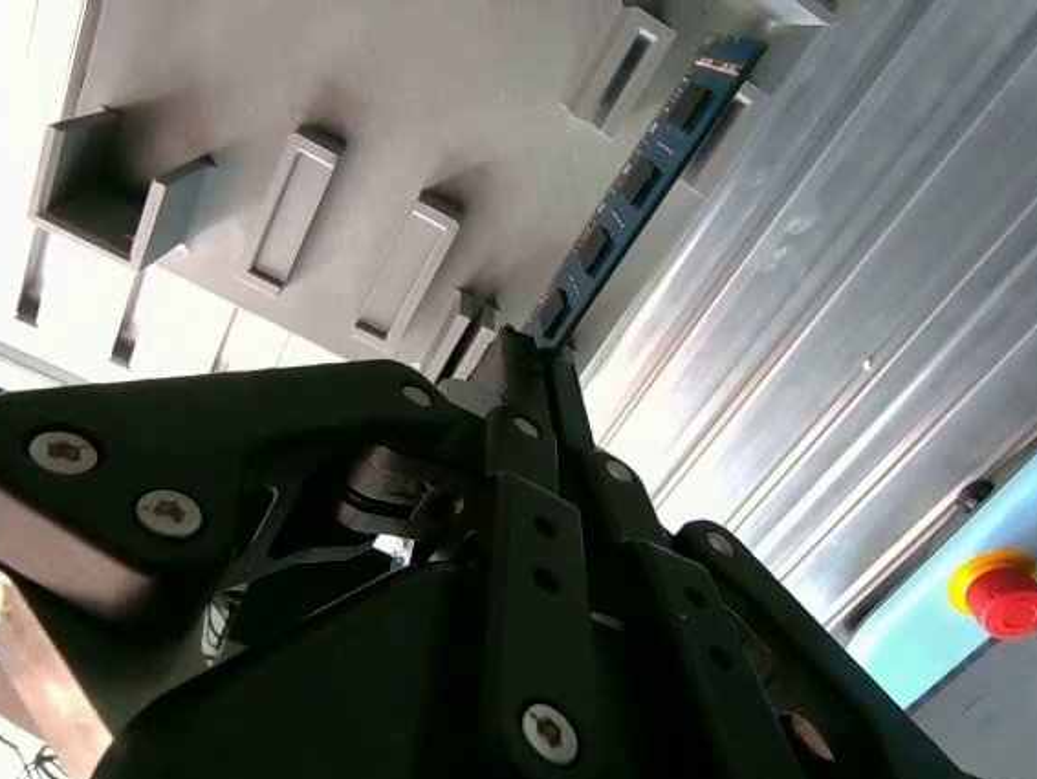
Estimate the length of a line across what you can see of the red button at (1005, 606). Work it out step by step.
True span: about 2.8 cm
Endpoints: (984, 629), (1034, 578)
Apparent span = sqrt((1034 - 984)^2 + (629 - 578)^2) = 71 px
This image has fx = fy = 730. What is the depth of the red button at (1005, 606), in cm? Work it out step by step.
Depth = focal length * true span / apparent span = 730 * 2.8 / 71 = 28.8 cm
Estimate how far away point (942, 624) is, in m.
0.322
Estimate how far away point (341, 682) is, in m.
0.070
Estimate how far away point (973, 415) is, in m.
0.307
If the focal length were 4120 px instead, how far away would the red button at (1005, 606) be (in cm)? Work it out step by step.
Depth = focal length * true span / apparent span = 4120 * 2.8 / 71 = 162.5 cm
